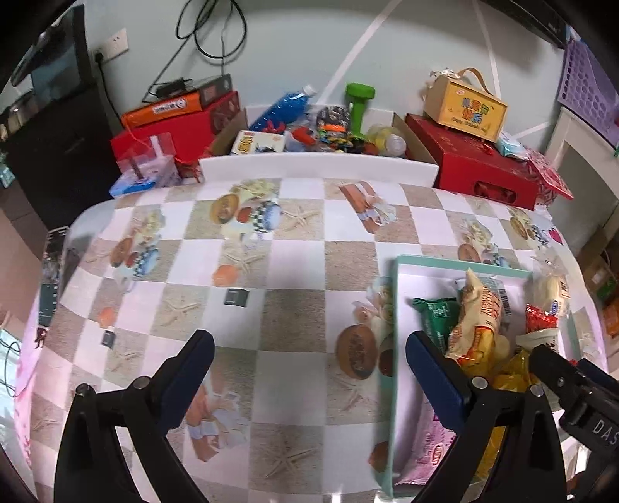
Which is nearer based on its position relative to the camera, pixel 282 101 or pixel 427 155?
pixel 427 155

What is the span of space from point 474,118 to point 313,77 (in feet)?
1.406

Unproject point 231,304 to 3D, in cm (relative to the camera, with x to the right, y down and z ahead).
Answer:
(-8.0, 3.9, 23.5)

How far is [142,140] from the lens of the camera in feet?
1.306

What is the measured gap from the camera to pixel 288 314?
0.754 feet

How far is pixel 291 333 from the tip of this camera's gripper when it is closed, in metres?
0.094

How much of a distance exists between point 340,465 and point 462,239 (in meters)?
0.312

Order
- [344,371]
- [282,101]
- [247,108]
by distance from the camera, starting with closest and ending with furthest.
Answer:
[344,371] → [282,101] → [247,108]

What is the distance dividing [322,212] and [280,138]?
254 millimetres

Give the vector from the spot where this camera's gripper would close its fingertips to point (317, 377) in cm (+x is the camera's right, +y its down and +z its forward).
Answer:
(0.9, 6.3, 6.3)

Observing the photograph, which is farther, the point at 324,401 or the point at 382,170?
the point at 382,170

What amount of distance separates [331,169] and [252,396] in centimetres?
33.0

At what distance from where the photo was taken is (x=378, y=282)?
0.253m

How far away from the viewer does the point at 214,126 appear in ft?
1.374

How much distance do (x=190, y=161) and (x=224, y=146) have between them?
0.092 metres

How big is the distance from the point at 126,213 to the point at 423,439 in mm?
490

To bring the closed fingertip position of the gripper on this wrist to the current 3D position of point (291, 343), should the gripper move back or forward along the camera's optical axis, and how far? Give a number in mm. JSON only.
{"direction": "forward", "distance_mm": 82}

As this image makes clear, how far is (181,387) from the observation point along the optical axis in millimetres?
70

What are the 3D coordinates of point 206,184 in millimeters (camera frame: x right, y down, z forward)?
(-160, -128, 336)

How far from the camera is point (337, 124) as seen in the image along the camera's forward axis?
0.491 meters

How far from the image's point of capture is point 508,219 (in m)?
0.313

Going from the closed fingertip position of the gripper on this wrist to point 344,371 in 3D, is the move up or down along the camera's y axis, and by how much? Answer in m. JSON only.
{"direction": "down", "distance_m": 0.059}

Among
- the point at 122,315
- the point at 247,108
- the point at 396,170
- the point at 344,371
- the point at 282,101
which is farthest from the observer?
the point at 247,108

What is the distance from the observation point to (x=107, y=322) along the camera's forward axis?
21.1cm

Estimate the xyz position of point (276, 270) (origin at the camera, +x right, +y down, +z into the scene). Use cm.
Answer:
(-3.5, 0.5, 26.0)

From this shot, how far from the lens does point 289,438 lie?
0.160 metres

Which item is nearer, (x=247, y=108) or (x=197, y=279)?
(x=197, y=279)
